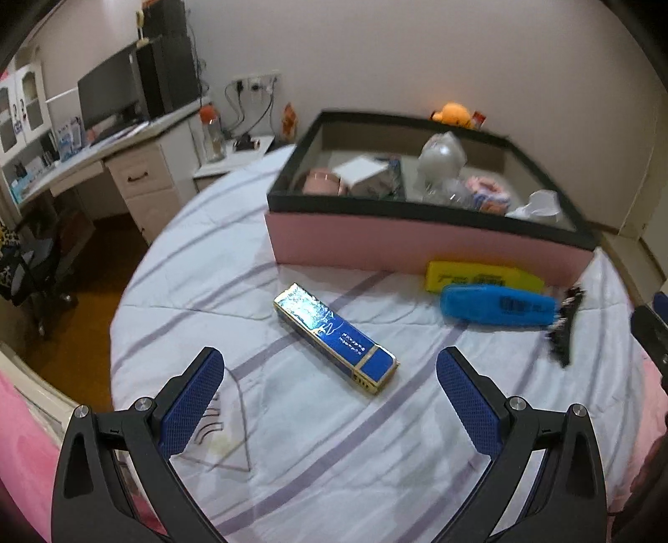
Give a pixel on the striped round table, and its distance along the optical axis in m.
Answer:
[292, 439], 0.106 m

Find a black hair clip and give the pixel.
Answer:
(563, 329)

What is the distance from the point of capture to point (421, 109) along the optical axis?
1.024 meters

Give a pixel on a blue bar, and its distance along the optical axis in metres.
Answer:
(499, 308), 0.140 metres

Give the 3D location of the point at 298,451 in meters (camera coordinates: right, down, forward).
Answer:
(-0.014, 0.085, 0.101)

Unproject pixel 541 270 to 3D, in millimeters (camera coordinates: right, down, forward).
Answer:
(173, -3, 154)

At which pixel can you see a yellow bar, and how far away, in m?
(479,273), 0.155 m

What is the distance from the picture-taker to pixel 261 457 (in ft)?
0.323

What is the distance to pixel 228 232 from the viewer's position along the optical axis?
0.211 meters

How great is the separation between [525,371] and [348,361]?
0.384 feet

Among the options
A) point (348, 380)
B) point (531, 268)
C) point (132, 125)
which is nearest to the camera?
point (348, 380)

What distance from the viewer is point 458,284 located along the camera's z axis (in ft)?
0.513

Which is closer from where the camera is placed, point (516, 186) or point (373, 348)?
point (373, 348)

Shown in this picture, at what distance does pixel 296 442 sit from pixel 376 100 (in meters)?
1.312

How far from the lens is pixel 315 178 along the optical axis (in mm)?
183

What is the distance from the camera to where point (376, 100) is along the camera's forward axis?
1.010 metres

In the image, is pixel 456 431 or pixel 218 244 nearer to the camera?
pixel 456 431

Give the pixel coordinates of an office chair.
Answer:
(33, 267)

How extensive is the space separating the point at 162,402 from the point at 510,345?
187mm

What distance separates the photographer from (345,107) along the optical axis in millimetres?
1047

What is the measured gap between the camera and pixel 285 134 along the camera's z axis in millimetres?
1067

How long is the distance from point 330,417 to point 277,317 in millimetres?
69
